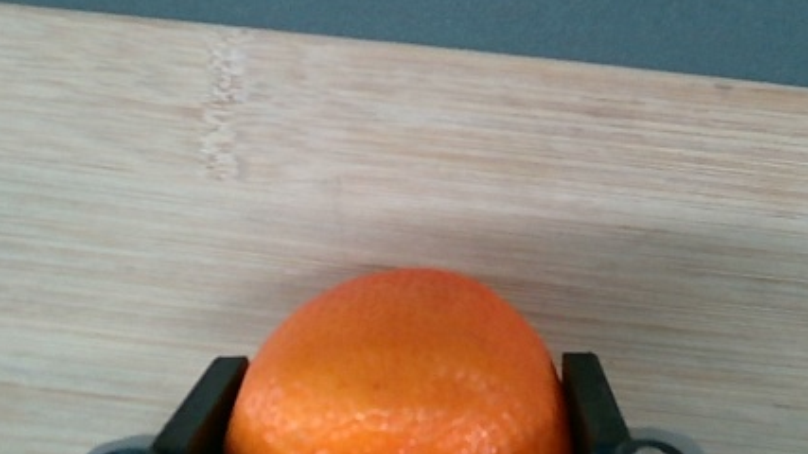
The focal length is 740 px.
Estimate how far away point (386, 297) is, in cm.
13.6
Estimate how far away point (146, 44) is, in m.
0.168
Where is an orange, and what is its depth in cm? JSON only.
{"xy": [400, 434], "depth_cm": 11.6}
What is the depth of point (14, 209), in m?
0.173
